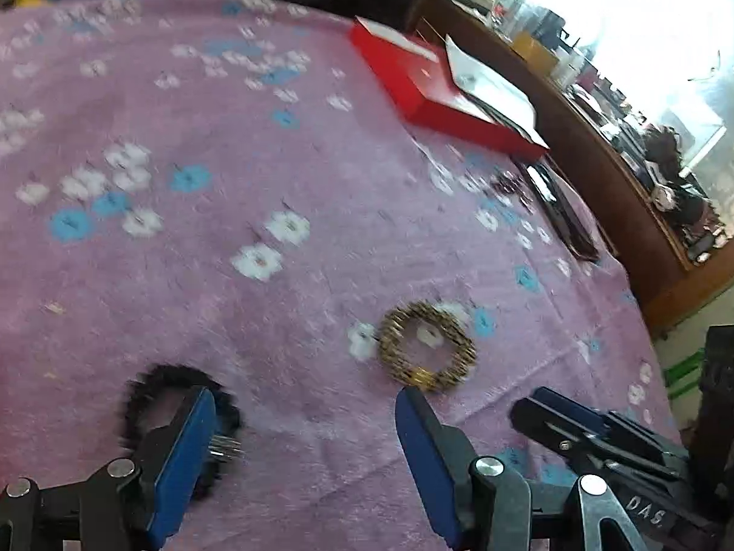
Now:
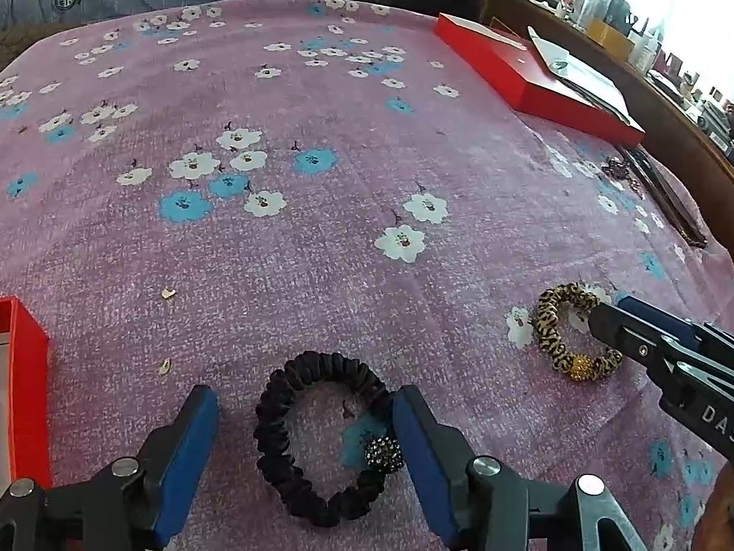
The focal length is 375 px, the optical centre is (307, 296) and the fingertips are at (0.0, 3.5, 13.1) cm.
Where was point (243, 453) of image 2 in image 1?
[107, 448]
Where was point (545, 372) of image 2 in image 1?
[384, 382]
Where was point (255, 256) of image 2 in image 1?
[127, 274]
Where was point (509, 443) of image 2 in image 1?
[340, 444]
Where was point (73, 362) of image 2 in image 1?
out of view
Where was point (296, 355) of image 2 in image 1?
[155, 364]
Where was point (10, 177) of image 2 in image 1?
out of view
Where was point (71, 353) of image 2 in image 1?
out of view
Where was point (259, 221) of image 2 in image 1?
[134, 240]
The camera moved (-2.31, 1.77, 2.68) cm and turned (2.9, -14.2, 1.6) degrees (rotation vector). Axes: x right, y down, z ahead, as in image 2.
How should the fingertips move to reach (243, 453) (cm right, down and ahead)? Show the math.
Match in image 1: (107, 448)
Lens distortion: too large to triangulate
Depth ≈ 11.7 cm
Right of the camera ≈ -2.2 cm
Down from the camera ≈ 5.3 cm
From the fingertips = (right, down, depth) − fingertips = (-2.2, 5.3, 11.7) − (0.0, 3.5, 13.1) = (-2.2, 1.8, -1.4) cm
Between the fingers? maybe
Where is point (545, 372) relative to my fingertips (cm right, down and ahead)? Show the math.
Match in image 1: (384, 382)
Lens distortion: too large to triangulate
Depth ≈ 14.4 cm
Right of the camera ≈ 10.9 cm
Down from the camera ≈ 3.5 cm
From the fingertips = (right, down, depth) − fingertips = (10.9, 3.5, 14.4) − (0.0, 3.5, 13.1) = (10.9, 0.0, 1.3) cm
Between the fingers? no
